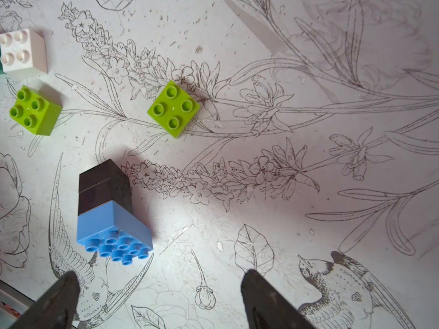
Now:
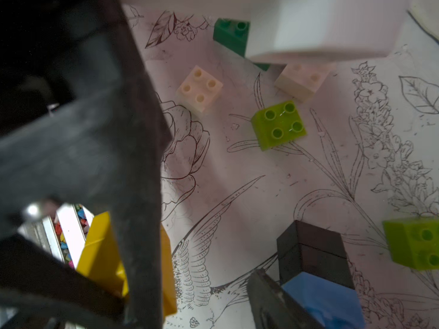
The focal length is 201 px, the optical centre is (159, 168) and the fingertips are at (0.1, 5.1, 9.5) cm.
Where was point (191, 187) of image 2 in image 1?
[27, 204]
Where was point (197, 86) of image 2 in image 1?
out of view
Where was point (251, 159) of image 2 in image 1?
[47, 148]
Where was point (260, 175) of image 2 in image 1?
[60, 155]
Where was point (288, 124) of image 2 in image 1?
[30, 108]
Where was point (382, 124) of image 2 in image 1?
[105, 42]
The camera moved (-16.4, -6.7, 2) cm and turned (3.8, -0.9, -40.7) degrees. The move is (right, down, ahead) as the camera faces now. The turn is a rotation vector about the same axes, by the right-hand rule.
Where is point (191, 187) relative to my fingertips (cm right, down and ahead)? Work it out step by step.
Match in image 1: (27, 204)
Lens distortion: small
Without the rotation = (27, 204) rotated by (-3.8, 0.9, 40.7) degrees = (35, 123)
Shift in x = 35 - 191 = -156 px
Pixels from centre = 35 - 159 = -124 px
Depth = (focal length * move right - pixels from centre * move ahead) / shift = (201 * (-16.4) - (-124) * 2) / (-156) = (-3296.4 - (-248)) / (-156) = -3048.4 / (-156) = 19.5 cm
Right of the camera ~ 3.1 cm
Down from the camera ~ 1.7 cm
From the fingertips = (right, down, depth) - fingertips = (3.1, 1.7, 19.5) - (0.1, 5.1, 9.5) = (3.0, -3.4, 10.0) cm
Between the fingers? no
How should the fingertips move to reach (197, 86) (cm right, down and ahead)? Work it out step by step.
Match in image 1: out of view, so can't triangulate
Depth ~ 18.6 cm
Right of the camera ~ 3.5 cm
Down from the camera ~ -7.1 cm
From the fingertips = (right, down, depth) - fingertips = (3.5, -7.1, 18.6) - (0.1, 5.1, 9.5) = (3.4, -12.2, 9.1) cm
Between the fingers? no
